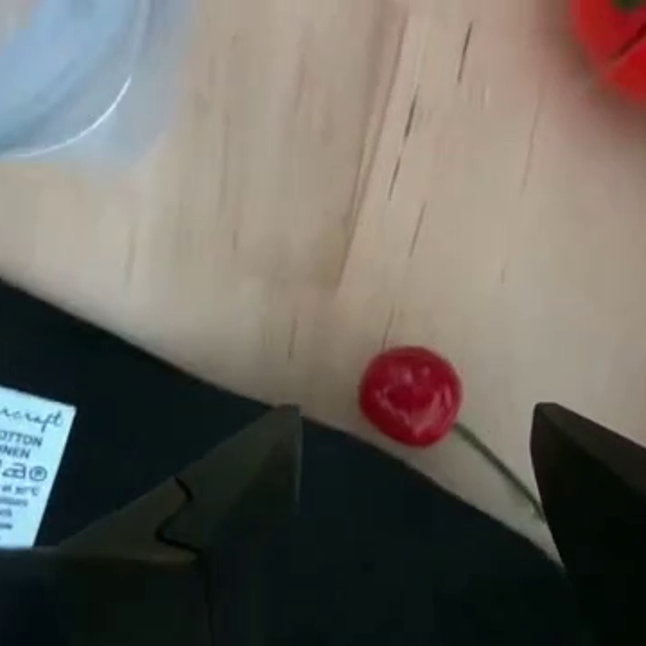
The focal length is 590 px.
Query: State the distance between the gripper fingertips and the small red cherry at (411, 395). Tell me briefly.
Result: I estimate 2.5 centimeters.
